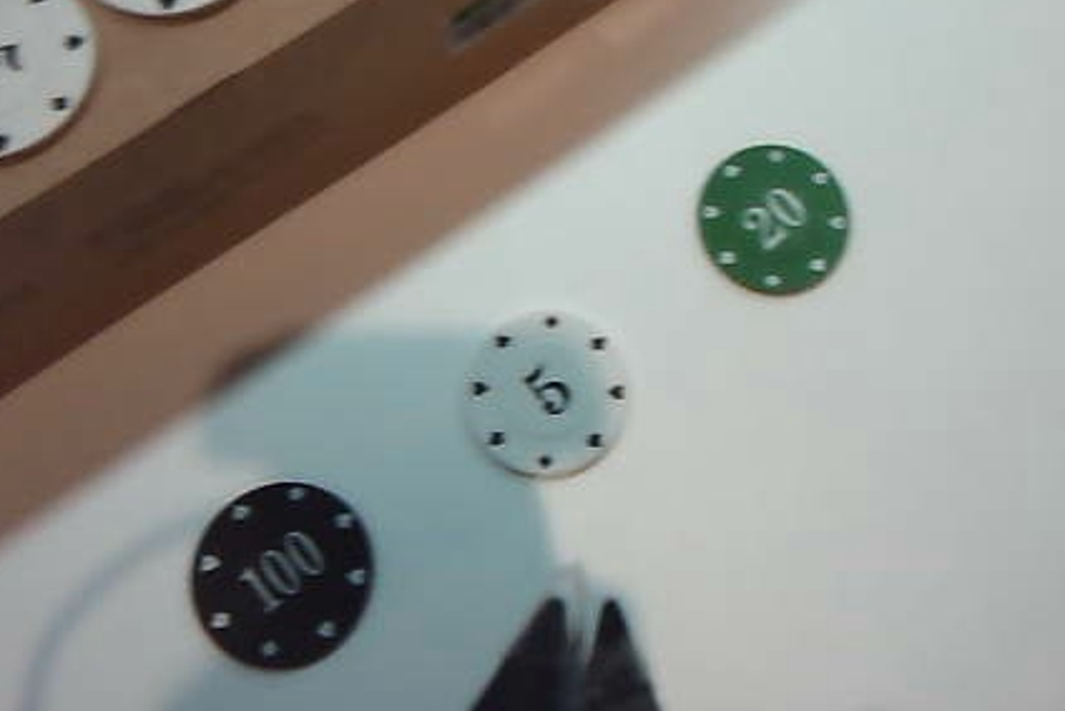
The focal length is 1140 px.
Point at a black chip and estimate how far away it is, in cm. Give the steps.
Pixel: (282, 579)
Edge pixels: (282, 483), (282, 669)
Span in pixels = 669 - 483 = 186 px
Real span: about 3.9 cm
Depth = focal length * real span / span in pixels = 1140 * 3.9 / 186 = 23.9 cm
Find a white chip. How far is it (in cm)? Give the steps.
Pixel: (546, 390)
Edge pixels: (546, 312), (546, 478)
Span in pixels = 478 - 312 = 166 px
Real span: about 3.9 cm
Depth = focal length * real span / span in pixels = 1140 * 3.9 / 166 = 26.8 cm
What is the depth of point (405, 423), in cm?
26.6
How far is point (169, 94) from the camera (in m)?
0.216
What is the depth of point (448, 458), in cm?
26.4
